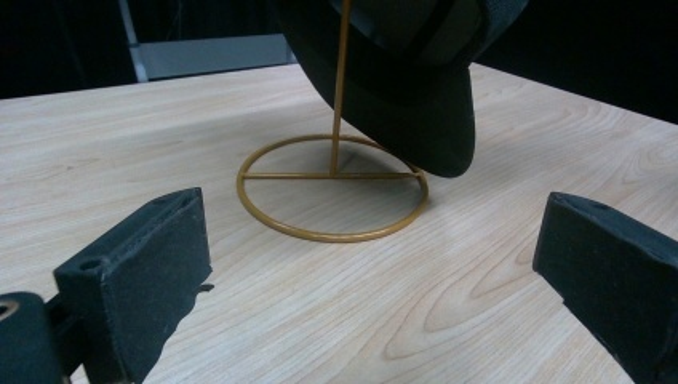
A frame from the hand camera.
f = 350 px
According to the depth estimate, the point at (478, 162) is 34.1 cm from the camera.
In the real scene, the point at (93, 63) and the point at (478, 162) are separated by 159.9 cm, point to point.
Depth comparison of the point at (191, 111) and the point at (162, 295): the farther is the point at (191, 111).
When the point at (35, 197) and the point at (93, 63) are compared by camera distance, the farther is the point at (93, 63).
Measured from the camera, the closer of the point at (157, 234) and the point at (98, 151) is the point at (157, 234).
